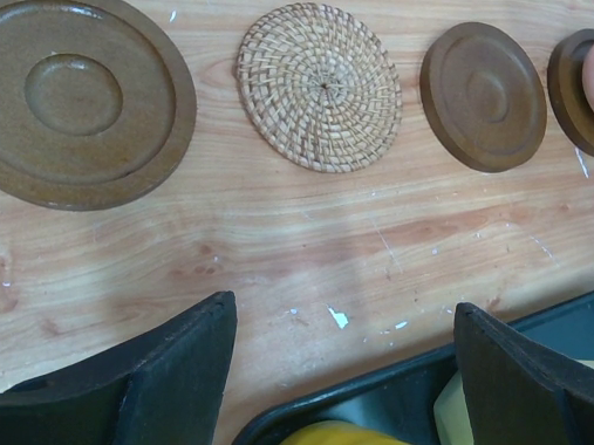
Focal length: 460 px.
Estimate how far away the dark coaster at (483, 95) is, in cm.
32.2
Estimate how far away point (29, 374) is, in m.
0.200
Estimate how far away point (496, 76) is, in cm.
33.4
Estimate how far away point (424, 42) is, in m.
0.320
